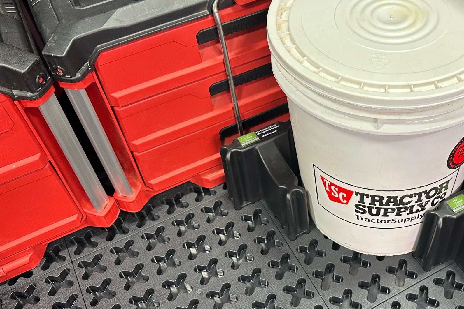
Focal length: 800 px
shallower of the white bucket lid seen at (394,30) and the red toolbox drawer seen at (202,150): the white bucket lid
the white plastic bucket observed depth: 95.3 centimetres
